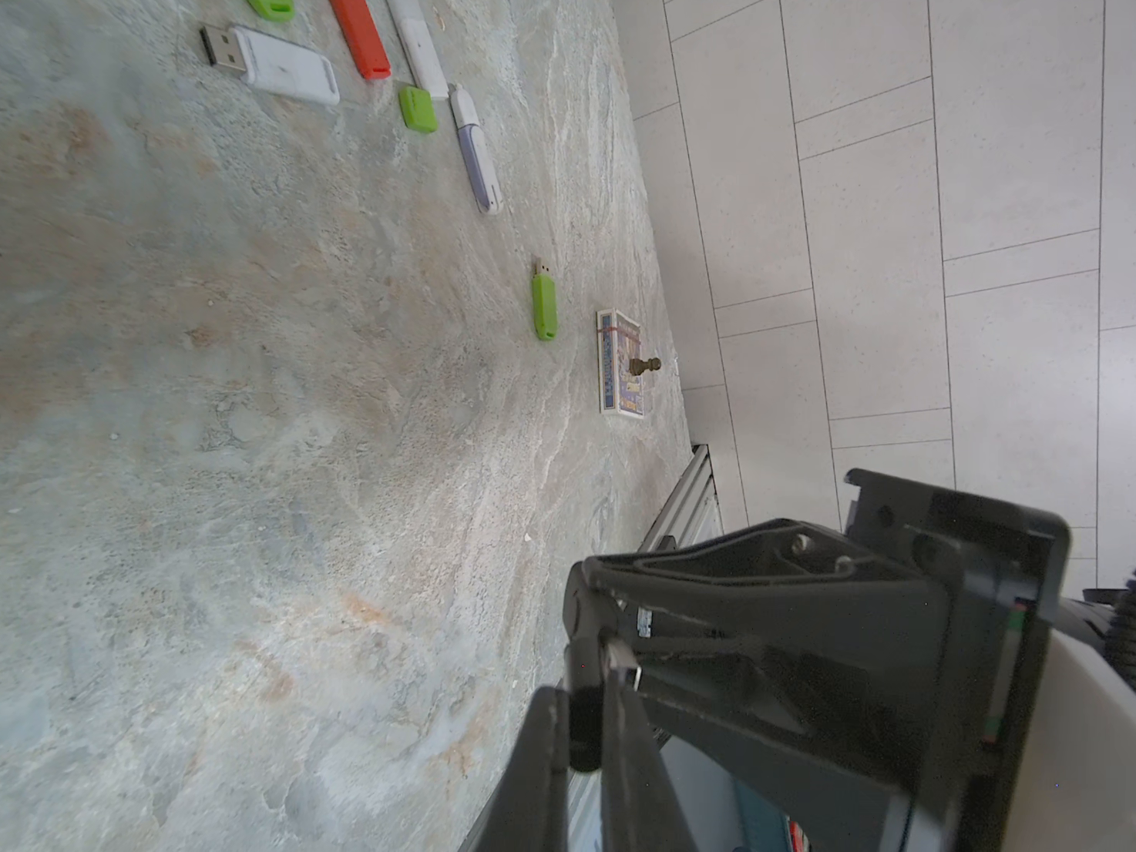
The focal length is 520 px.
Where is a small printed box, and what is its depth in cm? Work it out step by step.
Pixel: (620, 397)
Edge pixels: (619, 312), (622, 414)
Size in the image = sqrt((622 - 619)^2 + (414 - 312)^2) = 102 px
Physical size: about 8.5 cm
Depth = focal length * physical size / size in the image = 520 * 8.5 / 102 = 43.3 cm
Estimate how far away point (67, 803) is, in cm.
13.8
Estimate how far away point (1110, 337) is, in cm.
54.2
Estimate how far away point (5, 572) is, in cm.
13.2
